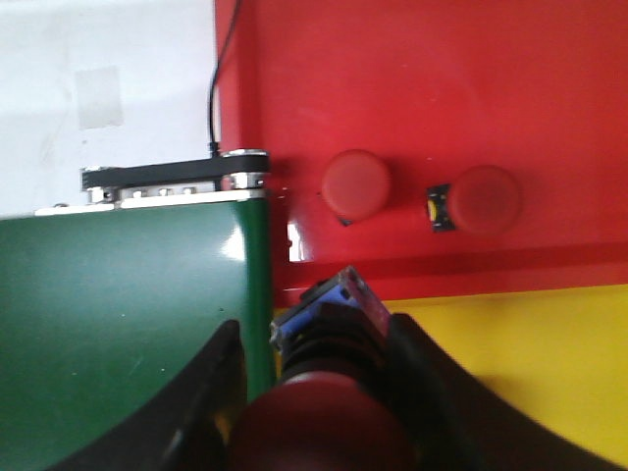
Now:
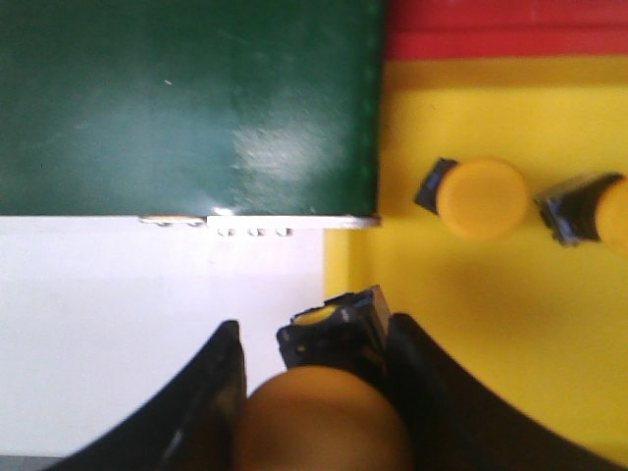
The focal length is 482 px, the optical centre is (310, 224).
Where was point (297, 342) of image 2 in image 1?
moved
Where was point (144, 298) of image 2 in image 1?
out of view
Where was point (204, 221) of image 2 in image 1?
out of view
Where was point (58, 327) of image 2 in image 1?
out of view
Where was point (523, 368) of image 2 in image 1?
out of view
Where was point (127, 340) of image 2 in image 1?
out of view
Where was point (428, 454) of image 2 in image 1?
on the gripper
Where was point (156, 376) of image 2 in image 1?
out of view
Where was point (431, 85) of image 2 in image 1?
hidden
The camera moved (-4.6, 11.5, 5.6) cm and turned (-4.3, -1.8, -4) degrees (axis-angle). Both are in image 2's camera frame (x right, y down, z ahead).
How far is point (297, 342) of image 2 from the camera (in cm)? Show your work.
Match in image 1: it moved, so can't triangulate
Depth by eye: about 13.7 cm
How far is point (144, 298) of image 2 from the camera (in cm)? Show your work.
Match in image 1: out of view, so can't triangulate
Depth by eye: about 30.5 cm
